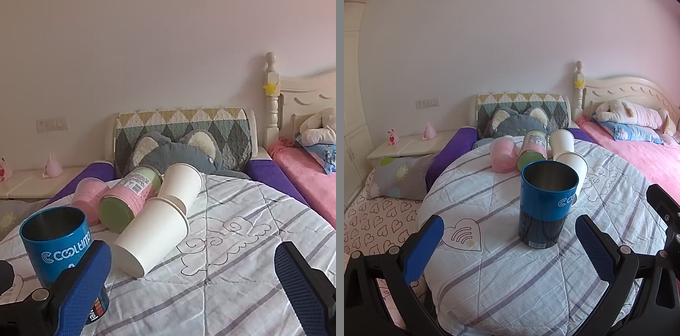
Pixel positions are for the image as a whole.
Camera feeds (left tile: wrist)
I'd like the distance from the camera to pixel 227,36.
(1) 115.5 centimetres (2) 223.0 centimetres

(1)

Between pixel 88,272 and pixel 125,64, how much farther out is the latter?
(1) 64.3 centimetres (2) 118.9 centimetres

(2)

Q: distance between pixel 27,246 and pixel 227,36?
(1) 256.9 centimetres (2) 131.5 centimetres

(2)

